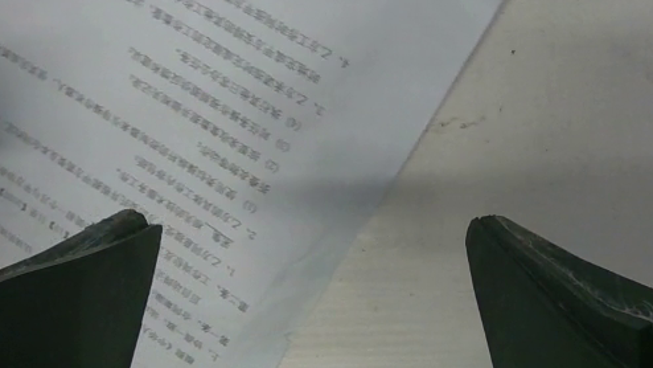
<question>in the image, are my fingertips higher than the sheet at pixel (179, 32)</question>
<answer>No.</answer>
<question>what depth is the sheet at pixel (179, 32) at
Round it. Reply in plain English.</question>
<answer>Close to 20 centimetres.</answer>
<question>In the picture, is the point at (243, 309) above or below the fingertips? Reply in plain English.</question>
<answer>In the picture, the point at (243, 309) is below the fingertips.</answer>
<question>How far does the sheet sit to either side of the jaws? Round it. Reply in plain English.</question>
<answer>It comes to 5 centimetres left.</answer>
